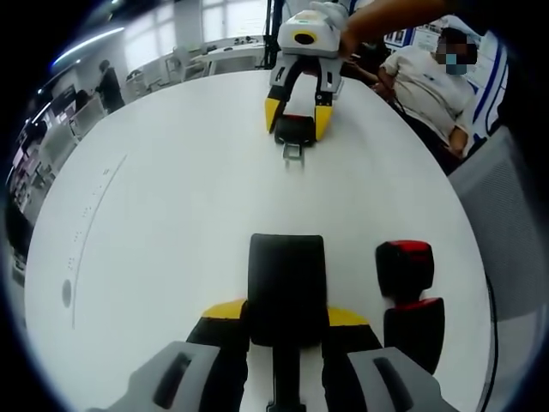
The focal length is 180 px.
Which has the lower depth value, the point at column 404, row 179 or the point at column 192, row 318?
the point at column 192, row 318
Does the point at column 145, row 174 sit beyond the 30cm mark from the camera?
no
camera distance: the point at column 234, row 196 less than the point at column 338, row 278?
no
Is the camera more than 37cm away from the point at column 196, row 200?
no
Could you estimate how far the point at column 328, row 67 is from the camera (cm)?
18.0cm
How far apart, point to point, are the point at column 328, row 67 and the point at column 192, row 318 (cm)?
32.5cm
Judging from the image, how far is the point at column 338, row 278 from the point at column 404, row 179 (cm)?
17.4cm
